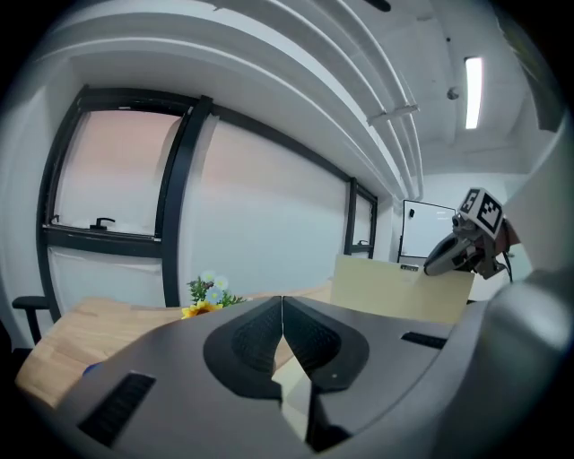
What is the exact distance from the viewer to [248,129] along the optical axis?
785 millimetres

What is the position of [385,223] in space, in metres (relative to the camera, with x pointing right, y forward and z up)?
(1.628, 1.888, 0.097)

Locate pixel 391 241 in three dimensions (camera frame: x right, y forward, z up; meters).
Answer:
(1.726, 1.841, -0.194)

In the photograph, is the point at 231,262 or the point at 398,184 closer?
the point at 231,262

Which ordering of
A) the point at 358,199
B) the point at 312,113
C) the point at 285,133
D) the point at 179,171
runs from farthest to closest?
1. the point at 358,199
2. the point at 285,133
3. the point at 312,113
4. the point at 179,171

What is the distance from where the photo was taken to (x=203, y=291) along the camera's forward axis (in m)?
0.28

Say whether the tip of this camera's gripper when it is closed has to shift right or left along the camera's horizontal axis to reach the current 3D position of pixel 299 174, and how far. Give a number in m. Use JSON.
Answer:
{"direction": "right", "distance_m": 0.114}

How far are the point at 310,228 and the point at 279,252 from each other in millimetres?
380

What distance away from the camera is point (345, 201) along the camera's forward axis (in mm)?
1528

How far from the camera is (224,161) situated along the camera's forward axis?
0.74 meters

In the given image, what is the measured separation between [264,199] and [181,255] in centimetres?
62.8

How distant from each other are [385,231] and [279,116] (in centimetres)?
216.1

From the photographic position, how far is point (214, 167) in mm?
714

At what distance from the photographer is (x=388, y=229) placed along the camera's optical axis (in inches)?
72.43

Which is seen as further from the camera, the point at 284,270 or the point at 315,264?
the point at 315,264

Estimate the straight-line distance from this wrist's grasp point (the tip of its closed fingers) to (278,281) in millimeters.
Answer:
988

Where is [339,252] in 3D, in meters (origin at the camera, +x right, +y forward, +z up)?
(0.650, 1.520, -0.270)

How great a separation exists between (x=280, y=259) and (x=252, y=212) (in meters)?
0.42

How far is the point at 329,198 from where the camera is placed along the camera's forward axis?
4.383 feet

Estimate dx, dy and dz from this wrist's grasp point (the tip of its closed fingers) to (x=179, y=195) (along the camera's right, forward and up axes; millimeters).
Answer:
(-522, 446, 220)

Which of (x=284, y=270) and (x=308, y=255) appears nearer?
(x=284, y=270)

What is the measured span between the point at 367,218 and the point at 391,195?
0.57 m

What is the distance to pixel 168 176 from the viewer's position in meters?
0.52

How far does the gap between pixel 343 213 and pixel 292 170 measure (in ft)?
2.78

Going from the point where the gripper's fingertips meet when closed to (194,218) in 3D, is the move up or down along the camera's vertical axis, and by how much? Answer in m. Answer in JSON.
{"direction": "up", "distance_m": 0.118}

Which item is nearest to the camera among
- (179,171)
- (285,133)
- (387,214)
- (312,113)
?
(179,171)

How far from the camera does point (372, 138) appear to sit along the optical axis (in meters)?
1.00
